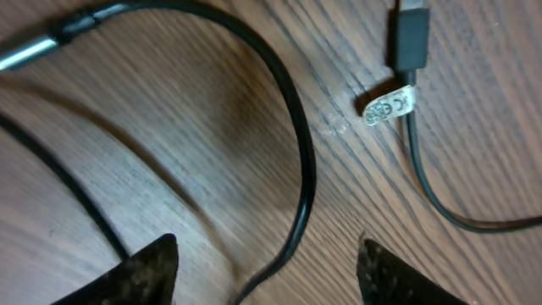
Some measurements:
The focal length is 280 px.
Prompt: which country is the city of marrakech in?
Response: morocco

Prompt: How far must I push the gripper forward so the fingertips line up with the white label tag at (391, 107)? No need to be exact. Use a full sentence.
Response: Only counting the approach direction, the white label tag at (391, 107) is forward of the fingertip plane by 4cm.

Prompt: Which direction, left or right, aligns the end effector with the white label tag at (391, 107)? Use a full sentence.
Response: To bring the tool in line with the white label tag at (391, 107), nudge it right.

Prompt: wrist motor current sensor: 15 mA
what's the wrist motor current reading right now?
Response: the wrist motor current reads 15 mA.

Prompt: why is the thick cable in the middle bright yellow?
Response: it isn't yellow, the thick cable in the middle is black.

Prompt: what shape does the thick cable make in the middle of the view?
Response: a long curved arc

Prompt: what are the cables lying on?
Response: they're lying on a surface with a wood grain look.

